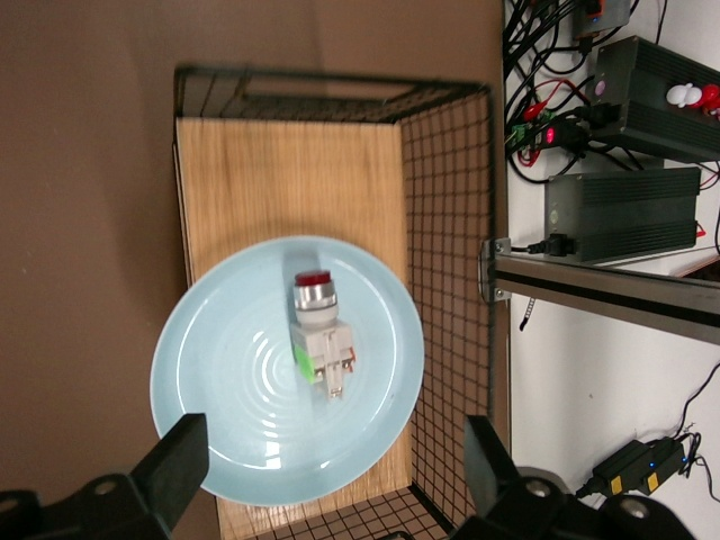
- the red cap left or right of hand: left
- claw alignment to the plate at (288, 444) (mm; positive means right and up): [-43, -70]
- remaining end effector advance to the red cap (mm): 114
- tool-frame up/down offset to the red cap (mm; positive means up): +50
- the plate forward distance from tips along the tool axis (mm): 136
